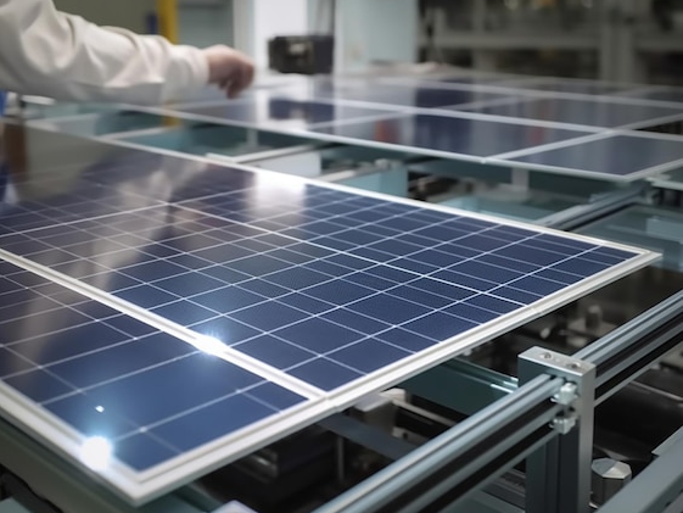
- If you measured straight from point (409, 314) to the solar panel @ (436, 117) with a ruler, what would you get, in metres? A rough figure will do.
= 1.0
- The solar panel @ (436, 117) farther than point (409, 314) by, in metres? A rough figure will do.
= 0.9
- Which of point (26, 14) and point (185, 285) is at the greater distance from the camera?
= point (26, 14)
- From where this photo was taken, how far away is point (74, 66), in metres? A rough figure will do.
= 2.1
